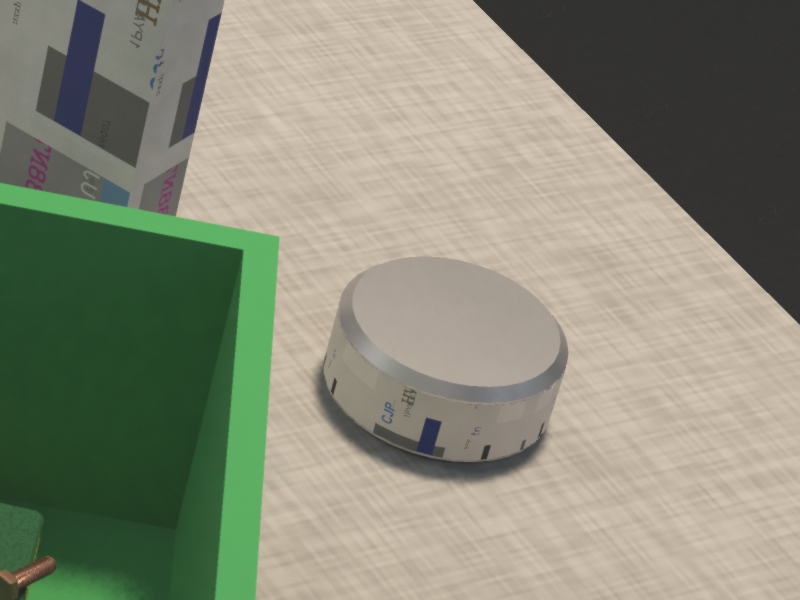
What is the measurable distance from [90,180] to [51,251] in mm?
139

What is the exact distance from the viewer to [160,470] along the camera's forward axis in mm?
1128

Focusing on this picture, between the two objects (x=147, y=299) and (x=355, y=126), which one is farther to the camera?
(x=355, y=126)

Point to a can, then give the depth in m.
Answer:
[445,359], 1.201 m

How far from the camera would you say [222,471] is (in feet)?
3.263

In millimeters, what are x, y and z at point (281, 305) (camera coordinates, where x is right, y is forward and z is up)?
(-44, 1267, -2)

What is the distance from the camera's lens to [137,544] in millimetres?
1132

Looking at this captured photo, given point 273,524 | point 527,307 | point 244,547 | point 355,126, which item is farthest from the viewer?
point 355,126

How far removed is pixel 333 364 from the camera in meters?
1.218

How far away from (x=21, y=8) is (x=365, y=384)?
7.08 inches

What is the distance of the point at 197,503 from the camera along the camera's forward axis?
3.505 feet

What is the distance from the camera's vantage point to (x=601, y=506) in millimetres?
1211

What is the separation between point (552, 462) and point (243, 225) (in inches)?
6.46

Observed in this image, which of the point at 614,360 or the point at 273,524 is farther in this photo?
the point at 614,360

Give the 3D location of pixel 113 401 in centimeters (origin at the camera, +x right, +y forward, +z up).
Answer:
(-9.4, 111.2, -3.3)

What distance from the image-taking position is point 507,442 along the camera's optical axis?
1210 mm

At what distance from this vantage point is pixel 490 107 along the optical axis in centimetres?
141.5

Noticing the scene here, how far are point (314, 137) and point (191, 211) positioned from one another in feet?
0.273
